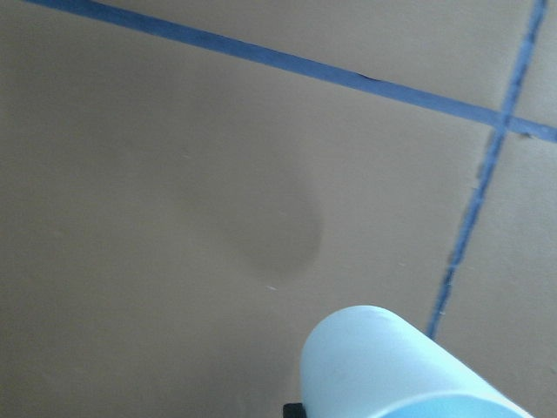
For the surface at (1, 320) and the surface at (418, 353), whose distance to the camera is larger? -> surface at (1, 320)
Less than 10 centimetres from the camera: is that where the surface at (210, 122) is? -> No
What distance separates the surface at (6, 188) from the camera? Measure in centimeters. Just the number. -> 24.8
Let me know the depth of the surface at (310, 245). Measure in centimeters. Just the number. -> 27.3
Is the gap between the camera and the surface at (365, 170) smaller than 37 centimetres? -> Yes
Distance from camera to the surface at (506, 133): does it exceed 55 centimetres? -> No
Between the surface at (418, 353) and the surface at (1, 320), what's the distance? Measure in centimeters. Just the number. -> 25.5
